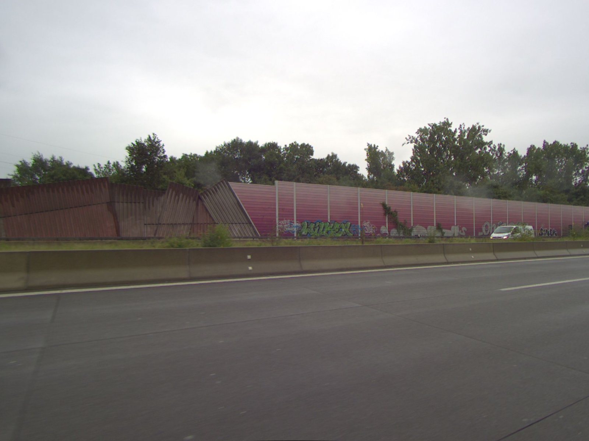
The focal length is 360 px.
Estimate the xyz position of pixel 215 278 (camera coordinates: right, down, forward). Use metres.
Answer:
(-2.05, 1.46, 9.40)

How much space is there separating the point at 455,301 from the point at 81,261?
833 cm

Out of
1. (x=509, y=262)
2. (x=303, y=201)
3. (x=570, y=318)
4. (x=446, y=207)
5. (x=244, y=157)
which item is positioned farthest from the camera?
(x=244, y=157)

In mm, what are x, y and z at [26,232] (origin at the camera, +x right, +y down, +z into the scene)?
(-18592, 823, 25272)

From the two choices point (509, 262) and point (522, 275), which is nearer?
point (522, 275)

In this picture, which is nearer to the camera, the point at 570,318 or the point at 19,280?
the point at 570,318

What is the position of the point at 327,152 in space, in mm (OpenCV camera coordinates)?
(6671, -13365, 74371)

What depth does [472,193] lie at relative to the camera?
200ft

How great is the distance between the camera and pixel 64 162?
67.7m

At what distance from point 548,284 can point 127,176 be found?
3489cm

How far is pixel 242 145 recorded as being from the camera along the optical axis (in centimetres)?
7311

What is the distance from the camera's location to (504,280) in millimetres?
9754

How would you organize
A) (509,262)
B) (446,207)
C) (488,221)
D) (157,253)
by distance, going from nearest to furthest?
(157,253), (509,262), (446,207), (488,221)

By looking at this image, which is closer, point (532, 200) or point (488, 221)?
point (488, 221)

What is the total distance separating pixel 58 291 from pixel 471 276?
34.2 ft

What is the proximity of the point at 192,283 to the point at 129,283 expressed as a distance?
157 cm

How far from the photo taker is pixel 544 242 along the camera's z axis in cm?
1952

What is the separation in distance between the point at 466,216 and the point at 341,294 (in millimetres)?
46972

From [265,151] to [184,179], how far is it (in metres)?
38.2

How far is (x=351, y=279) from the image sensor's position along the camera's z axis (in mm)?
9564

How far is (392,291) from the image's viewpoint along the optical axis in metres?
8.07

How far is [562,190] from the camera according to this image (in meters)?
78.0

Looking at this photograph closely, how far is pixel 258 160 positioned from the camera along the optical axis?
230 feet
